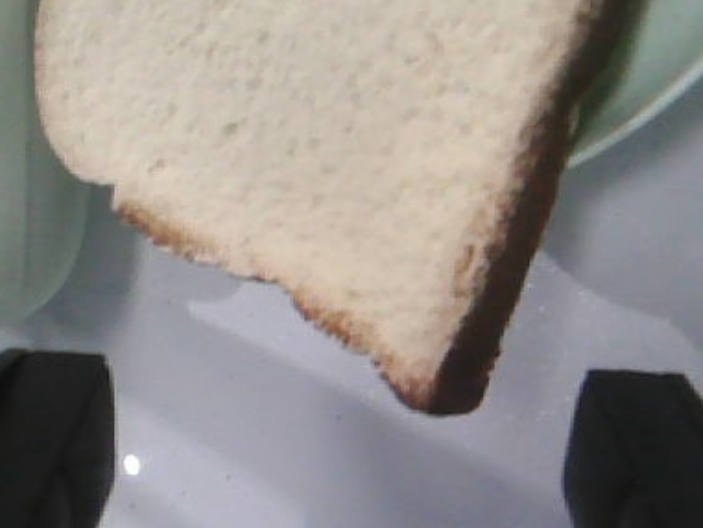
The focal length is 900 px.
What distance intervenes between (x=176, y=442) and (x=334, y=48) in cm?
16.4

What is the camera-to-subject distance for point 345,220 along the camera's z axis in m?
0.167

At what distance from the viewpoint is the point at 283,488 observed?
26.1cm

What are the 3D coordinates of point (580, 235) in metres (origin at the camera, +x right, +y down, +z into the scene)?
(0.047, -0.006, 0.188)

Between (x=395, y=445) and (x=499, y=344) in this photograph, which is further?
(x=395, y=445)

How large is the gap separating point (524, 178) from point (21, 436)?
0.087 metres

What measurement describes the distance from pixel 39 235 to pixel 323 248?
0.372ft

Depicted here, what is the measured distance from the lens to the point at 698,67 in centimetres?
15.0

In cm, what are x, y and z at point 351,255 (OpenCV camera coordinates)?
(0.0, -0.2, 16.4)

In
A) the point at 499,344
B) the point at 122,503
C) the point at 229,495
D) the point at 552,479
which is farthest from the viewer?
the point at 122,503

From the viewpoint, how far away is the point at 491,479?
21.1cm

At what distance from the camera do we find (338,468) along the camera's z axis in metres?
0.244

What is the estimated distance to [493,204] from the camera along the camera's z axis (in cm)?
14.7

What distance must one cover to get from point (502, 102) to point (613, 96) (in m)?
0.030

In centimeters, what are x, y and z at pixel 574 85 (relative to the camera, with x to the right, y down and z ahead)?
(3.6, -2.9, 14.4)

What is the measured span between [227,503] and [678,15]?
191mm

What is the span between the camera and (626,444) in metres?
0.097

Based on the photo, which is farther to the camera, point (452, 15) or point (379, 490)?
point (379, 490)

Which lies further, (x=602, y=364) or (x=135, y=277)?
(x=135, y=277)

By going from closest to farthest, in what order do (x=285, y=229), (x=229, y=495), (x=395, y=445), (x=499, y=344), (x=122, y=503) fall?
(x=499, y=344), (x=285, y=229), (x=395, y=445), (x=229, y=495), (x=122, y=503)

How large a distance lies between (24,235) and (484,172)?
146 millimetres

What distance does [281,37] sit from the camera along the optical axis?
0.180m

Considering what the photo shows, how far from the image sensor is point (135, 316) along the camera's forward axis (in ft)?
0.977
